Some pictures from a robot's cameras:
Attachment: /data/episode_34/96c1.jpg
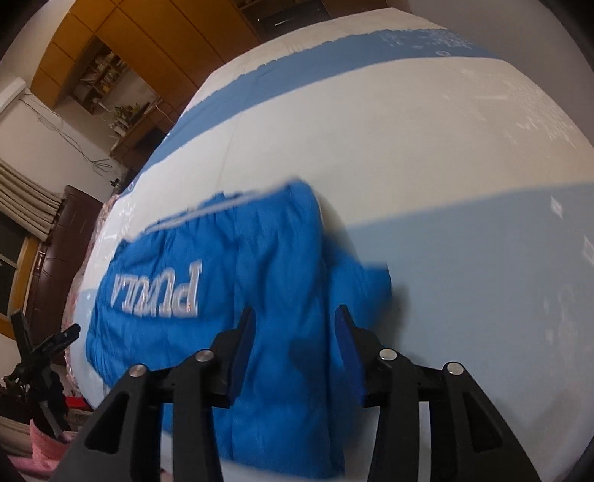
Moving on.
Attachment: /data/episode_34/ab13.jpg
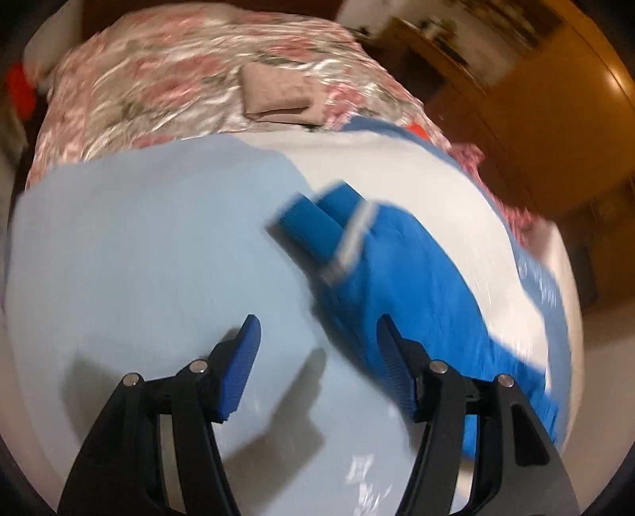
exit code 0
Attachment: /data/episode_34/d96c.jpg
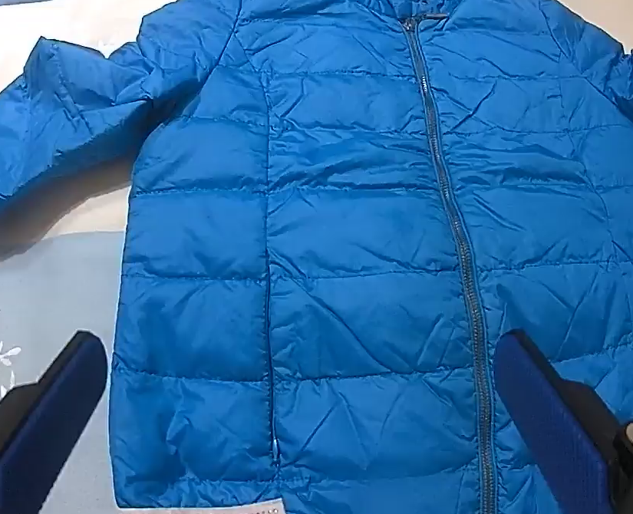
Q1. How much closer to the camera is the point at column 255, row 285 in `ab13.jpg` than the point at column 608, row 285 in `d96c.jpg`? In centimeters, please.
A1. 12.6 centimeters

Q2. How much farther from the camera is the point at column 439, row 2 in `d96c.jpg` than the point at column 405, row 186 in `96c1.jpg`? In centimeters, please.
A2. 22.4 centimeters

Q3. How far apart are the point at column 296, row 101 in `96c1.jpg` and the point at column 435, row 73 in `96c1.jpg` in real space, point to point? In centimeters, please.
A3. About 23.3 centimeters

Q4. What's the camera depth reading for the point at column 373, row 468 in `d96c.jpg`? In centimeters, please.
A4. About 25.8 centimeters

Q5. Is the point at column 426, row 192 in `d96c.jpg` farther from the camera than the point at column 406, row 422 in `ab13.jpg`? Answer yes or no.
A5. Yes

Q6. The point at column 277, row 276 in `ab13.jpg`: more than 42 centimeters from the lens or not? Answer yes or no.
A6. No

